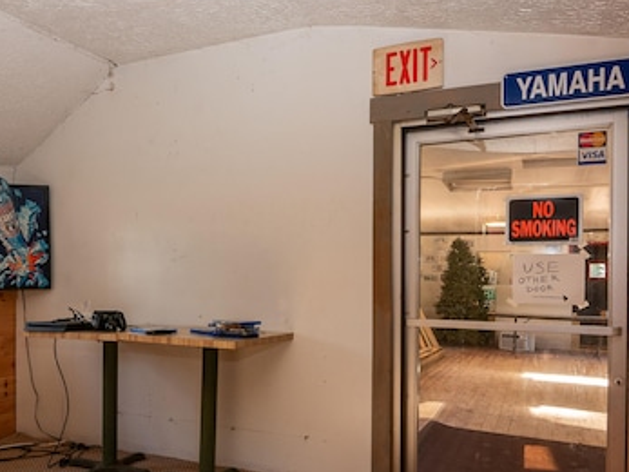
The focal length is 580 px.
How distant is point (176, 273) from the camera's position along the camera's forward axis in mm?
3373

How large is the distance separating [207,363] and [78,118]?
1932 millimetres

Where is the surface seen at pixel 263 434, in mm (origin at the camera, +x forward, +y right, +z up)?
(3069, -281, -1091)

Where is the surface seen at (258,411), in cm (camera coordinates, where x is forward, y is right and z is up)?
(309, -31, -97)

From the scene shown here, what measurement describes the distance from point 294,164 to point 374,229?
58 centimetres

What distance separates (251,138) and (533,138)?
56.4 inches

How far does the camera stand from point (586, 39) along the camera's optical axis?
2571mm

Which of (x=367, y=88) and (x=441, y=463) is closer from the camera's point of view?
(x=367, y=88)

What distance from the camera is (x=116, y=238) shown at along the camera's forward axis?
3.57 m

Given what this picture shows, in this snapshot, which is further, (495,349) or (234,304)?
(234,304)

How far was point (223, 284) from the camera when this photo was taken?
324 cm

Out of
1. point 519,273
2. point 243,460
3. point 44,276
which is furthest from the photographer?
point 44,276

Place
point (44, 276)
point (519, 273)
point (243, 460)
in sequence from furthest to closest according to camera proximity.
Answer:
point (44, 276)
point (243, 460)
point (519, 273)

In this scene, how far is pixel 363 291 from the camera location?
288 centimetres

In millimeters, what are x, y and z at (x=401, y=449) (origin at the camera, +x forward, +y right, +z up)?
(2777, 423, -1048)

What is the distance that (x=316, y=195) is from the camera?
9.92 feet

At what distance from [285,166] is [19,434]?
268cm

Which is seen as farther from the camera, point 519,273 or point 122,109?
point 122,109

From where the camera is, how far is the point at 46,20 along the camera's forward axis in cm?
291

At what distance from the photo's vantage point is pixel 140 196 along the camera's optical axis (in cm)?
351

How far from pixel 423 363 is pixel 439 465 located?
42.5 inches

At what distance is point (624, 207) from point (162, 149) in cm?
244

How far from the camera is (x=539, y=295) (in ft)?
8.58
